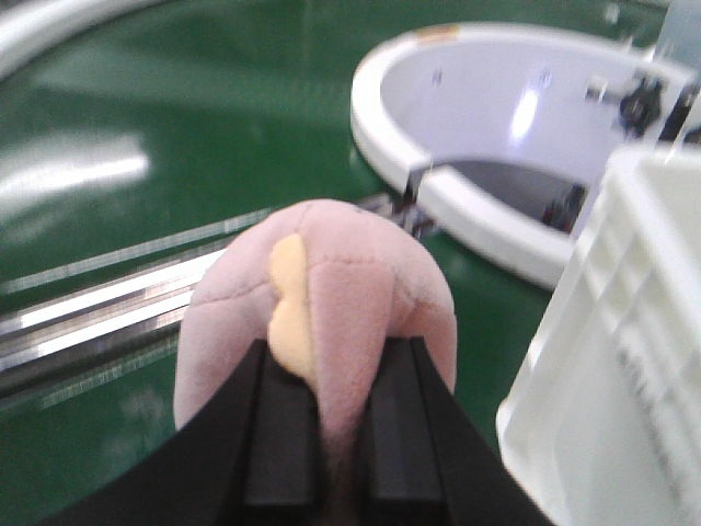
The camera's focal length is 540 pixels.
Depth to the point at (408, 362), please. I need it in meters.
around 0.103 meters
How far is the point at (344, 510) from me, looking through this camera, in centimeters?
around 8.6 centimeters
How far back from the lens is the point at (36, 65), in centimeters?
around 84.8 centimeters
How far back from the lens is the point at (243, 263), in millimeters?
around 119 millimeters
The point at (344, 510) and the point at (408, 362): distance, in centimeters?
around 2.9 centimeters
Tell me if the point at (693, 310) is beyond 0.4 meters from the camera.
no
